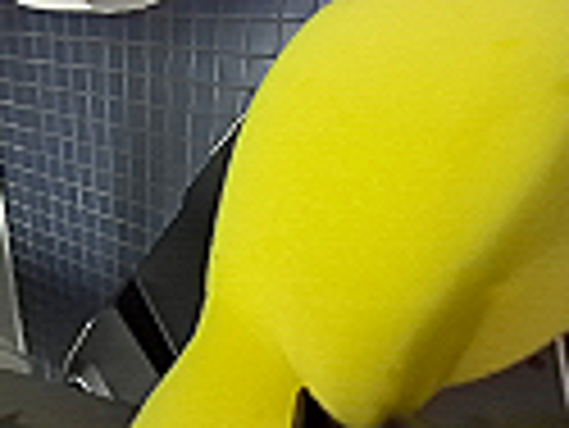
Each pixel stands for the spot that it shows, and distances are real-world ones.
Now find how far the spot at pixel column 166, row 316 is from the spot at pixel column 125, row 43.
50.7cm.

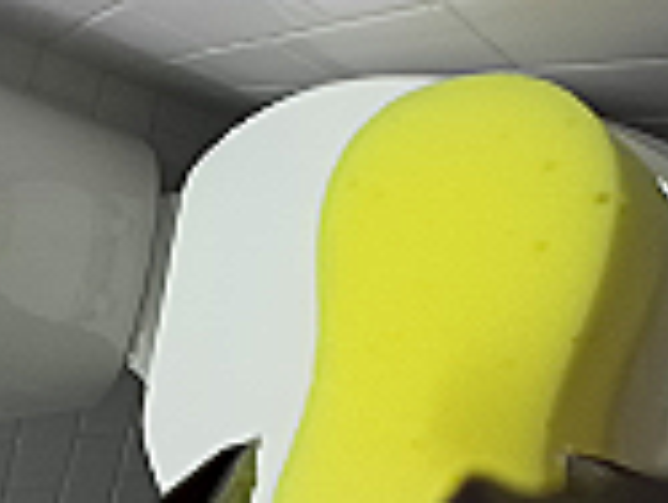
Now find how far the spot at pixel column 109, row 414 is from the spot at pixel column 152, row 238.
35.3cm.

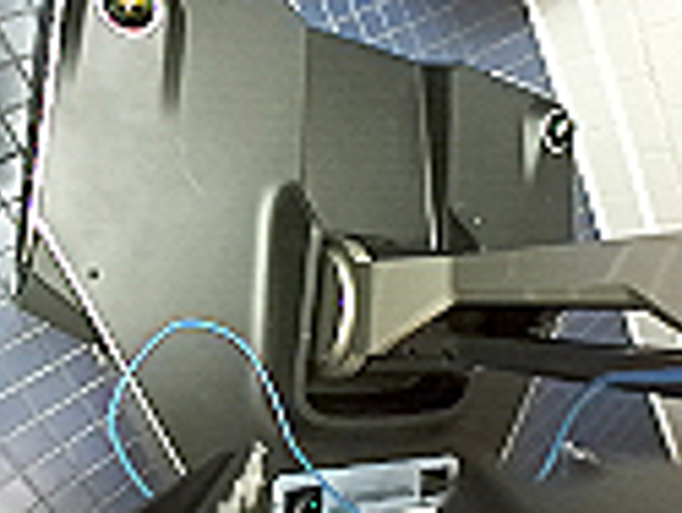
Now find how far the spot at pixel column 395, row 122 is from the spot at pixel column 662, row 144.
69.7cm.

